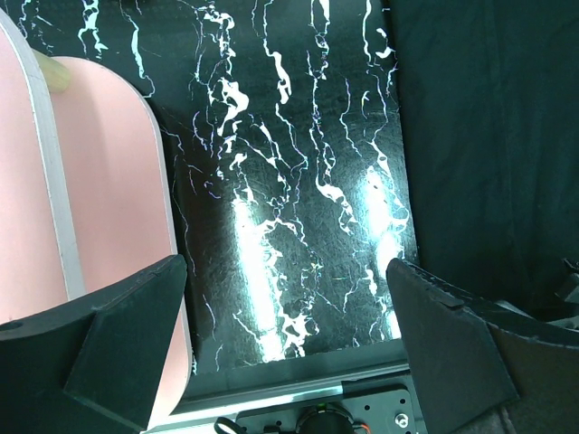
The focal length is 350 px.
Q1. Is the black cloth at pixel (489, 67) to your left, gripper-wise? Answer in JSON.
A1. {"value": false}

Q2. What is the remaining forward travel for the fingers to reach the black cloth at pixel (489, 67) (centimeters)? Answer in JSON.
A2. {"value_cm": 27.0}

